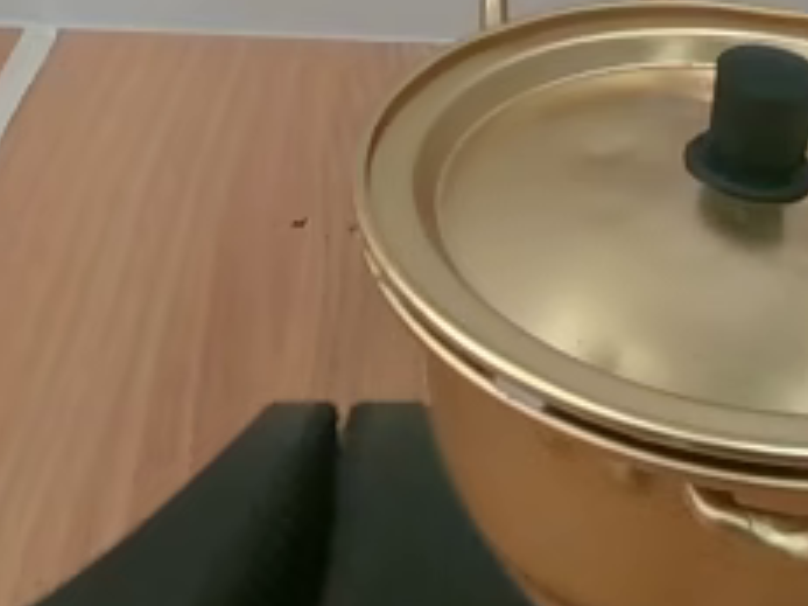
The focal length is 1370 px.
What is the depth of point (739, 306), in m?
0.252
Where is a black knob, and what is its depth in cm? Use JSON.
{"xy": [767, 99], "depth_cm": 27.0}
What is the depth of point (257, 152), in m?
0.426
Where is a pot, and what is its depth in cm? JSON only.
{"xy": [785, 299], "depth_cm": 25.4}
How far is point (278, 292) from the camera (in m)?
0.365
